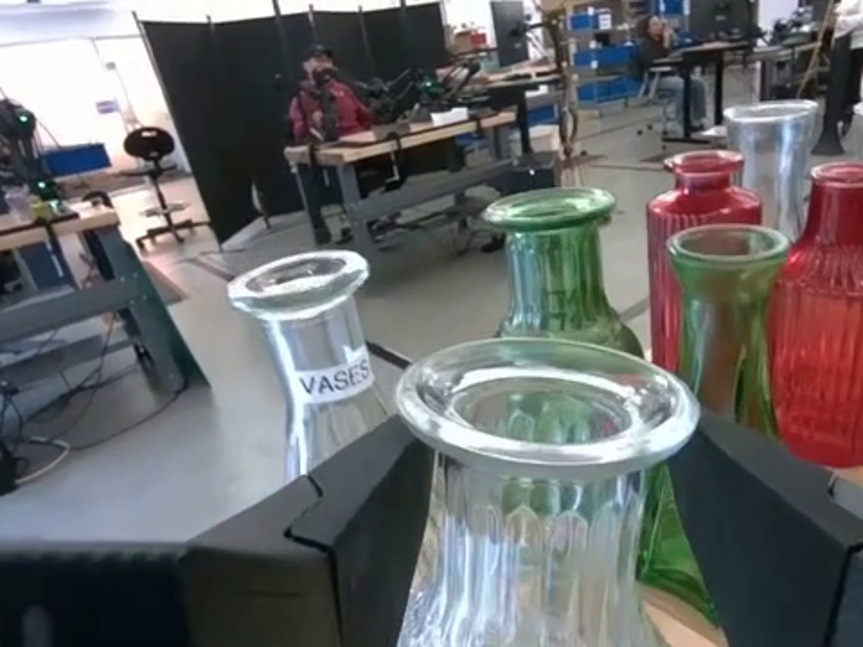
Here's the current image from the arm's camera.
What's the straight-line gap from fingertip to the green vase at (727, 257) in cm? Just the number.
Answer: 9.6
Is the red vase at (844, 302) sitting left or right of the fingertips?
Answer: right
How far ahead of your fingertips is the red vase at (844, 302), counting only the way the gripper faces in cm? Just the number.
Answer: 12.7
